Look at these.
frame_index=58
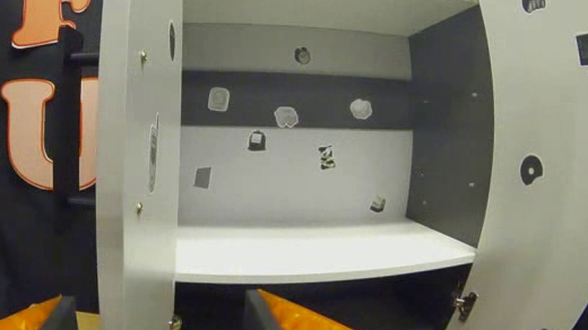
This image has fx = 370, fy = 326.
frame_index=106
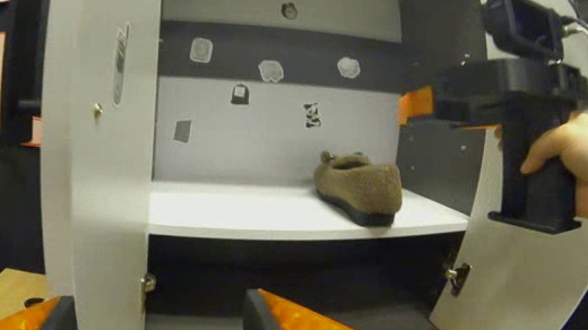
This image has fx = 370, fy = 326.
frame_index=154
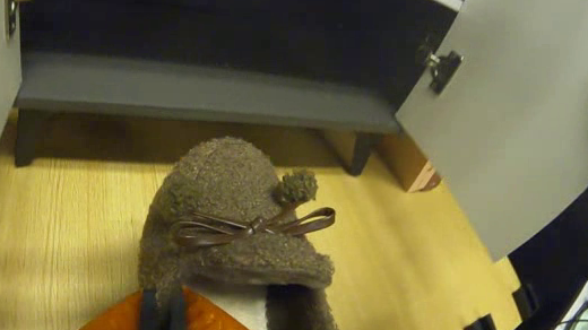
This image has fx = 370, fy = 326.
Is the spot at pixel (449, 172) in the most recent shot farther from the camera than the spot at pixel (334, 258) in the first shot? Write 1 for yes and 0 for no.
0
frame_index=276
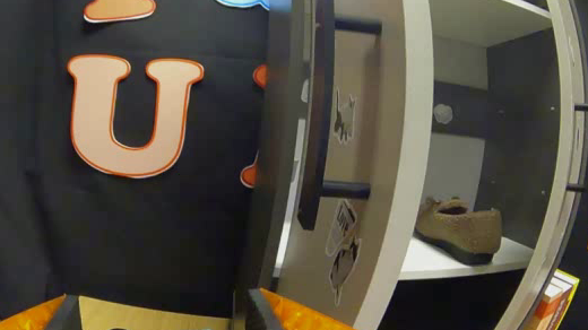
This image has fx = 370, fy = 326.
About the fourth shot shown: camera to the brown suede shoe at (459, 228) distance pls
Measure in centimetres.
55.8
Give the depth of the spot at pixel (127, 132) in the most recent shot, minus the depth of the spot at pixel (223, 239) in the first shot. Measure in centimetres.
18.0
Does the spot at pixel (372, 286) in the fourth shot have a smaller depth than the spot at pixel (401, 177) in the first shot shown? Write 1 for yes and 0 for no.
1
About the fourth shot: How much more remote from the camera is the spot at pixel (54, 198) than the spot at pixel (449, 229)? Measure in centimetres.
23.2
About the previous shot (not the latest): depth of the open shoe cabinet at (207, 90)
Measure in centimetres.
37.5
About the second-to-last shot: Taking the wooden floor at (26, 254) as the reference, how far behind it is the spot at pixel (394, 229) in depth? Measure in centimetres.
26.2
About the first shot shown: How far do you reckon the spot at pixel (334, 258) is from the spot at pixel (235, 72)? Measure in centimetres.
47.8
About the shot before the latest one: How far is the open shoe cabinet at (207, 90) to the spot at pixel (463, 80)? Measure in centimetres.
31.3
